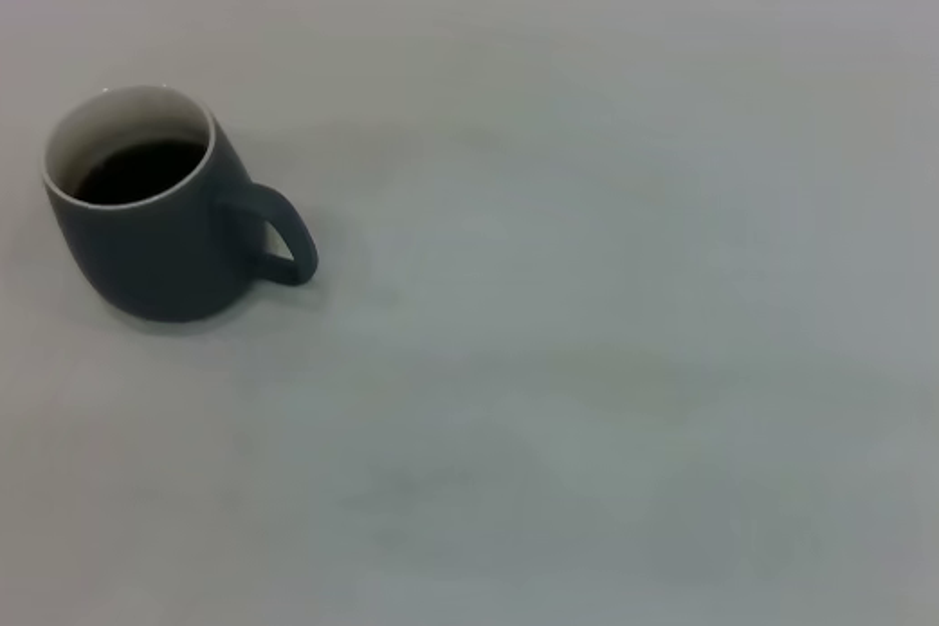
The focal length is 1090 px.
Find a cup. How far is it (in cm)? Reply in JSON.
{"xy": [154, 226], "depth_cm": 51.1}
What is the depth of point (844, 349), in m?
0.569
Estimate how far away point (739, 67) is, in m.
0.672
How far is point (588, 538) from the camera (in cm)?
51.4
